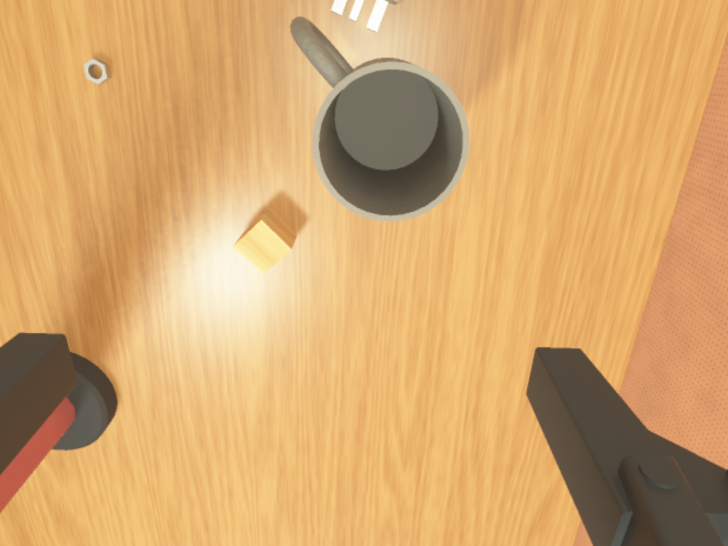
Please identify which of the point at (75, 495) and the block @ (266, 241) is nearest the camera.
block @ (266, 241)
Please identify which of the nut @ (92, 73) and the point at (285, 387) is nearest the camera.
nut @ (92, 73)
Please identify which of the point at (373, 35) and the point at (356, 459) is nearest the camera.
point at (373, 35)
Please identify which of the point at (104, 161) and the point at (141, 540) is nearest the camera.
point at (104, 161)
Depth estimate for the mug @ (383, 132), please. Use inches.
12.8
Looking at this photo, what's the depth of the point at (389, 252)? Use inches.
14.3
